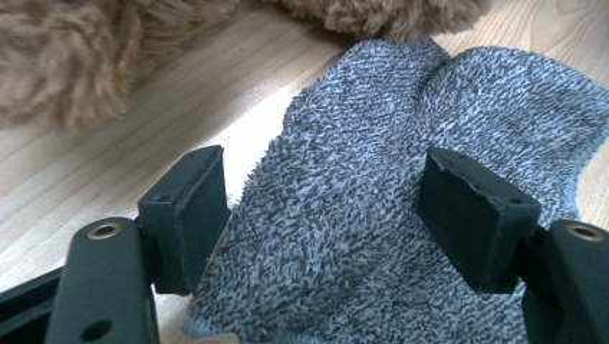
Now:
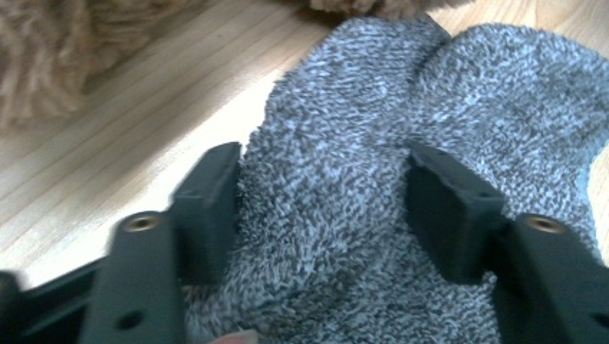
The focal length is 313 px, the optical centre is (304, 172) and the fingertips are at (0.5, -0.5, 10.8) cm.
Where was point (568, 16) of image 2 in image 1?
[561, 40]
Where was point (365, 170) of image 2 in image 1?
[368, 180]
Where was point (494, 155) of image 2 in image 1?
[491, 164]
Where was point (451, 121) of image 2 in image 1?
[457, 128]
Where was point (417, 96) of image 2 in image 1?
[421, 111]
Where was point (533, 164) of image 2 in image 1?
[526, 173]
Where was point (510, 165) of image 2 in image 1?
[505, 174]
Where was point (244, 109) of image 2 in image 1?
[263, 117]
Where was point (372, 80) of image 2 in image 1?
[381, 97]
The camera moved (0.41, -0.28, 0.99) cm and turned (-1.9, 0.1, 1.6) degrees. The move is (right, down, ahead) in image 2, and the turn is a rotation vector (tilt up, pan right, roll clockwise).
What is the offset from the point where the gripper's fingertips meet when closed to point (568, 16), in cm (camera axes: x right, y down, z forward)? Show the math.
Same point in image 1: (561, 40)
Lens distortion: small
Without the rotation = (561, 40) rotated by (1.9, -0.1, -1.6) degrees = (560, 21)
Disparity in x = 560 − 568 = -8 px, too small to triangulate
Depth ≈ 18.1 cm
Right of the camera ≈ 15.4 cm
Down from the camera ≈ -9.1 cm
Offset = (right, down, depth) − fingertips = (15.4, -9.1, 18.1) − (0.5, -0.5, 10.8) = (14.9, -8.6, 7.3) cm
Is that point where the fingertips would close? no
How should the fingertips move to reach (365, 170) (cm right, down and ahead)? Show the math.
Same point in image 1: (368, 180)
Lens distortion: small
Without the rotation = (368, 180) rotated by (1.9, -0.1, -1.6) degrees = (367, 168)
Disparity in x = 367 − 365 = 2 px, too small to triangulate
Depth ≈ 8.8 cm
Right of the camera = (x − centre x) × depth / focal length = (365 − 304) × 8.8 / 313 = 1.7 cm
Down from the camera = (y − centre y) × depth / focal length = (170 − 172) × 8.8 / 313 = -0.1 cm
Offset = (right, down, depth) − fingertips = (1.7, -0.1, 8.8) − (0.5, -0.5, 10.8) = (1.2, 0.4, -2.0) cm
Is that point where the fingertips would close? yes
